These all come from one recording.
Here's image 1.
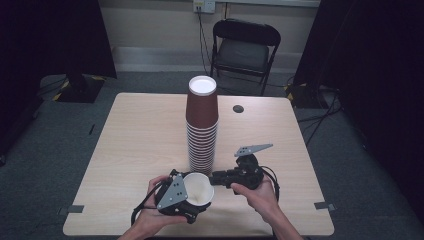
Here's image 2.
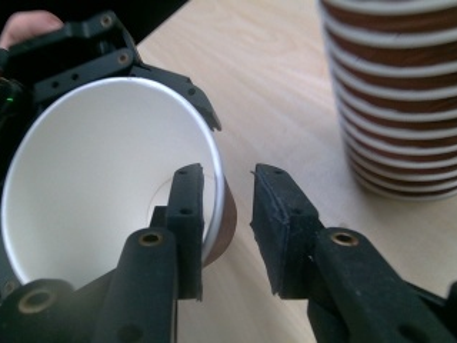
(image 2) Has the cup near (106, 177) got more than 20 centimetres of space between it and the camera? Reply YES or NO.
NO

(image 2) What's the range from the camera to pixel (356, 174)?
Close to 23 centimetres.

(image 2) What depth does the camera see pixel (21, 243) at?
Pixel (21, 243) sits about 11 centimetres away.

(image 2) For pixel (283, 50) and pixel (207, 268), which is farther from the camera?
pixel (283, 50)

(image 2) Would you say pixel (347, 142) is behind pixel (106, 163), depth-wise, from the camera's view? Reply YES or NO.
YES

